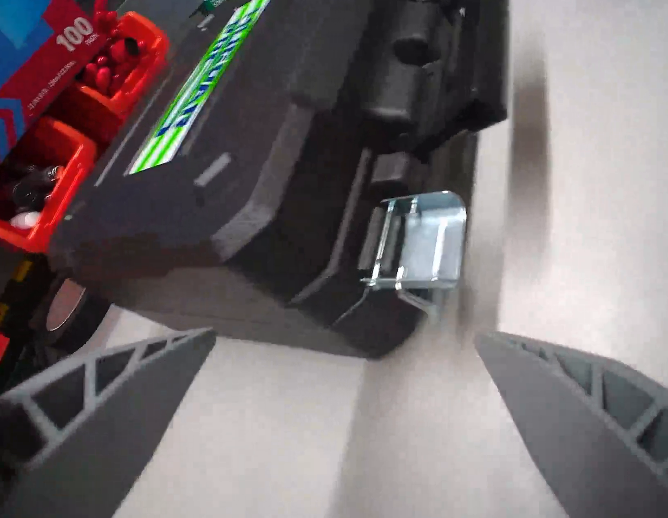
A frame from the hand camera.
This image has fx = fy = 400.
the point at [101, 186] depth - 226 mm
the point at [598, 477] camera range - 66 mm
farthest of the point at [105, 394] and the point at [267, 164] - the point at [267, 164]
depth gap the point at [377, 144] vs the point at [194, 222] - 28 mm
the point at [574, 74] camera depth - 209 mm
spatial distance the point at [574, 74] to the point at [377, 144] - 144 mm
